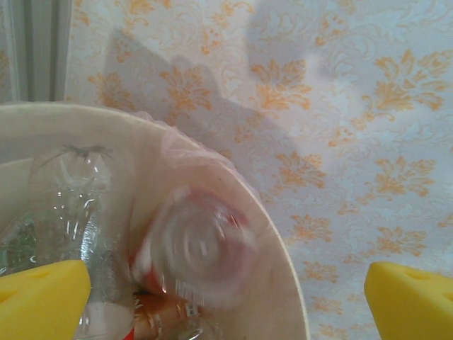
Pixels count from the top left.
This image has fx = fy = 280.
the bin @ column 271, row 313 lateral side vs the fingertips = right
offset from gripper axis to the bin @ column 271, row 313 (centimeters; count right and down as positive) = (3.2, 10.6)
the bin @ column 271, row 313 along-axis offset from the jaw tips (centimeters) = 6.5
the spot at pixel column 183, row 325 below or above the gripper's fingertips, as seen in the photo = below
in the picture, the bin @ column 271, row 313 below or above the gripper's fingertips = below
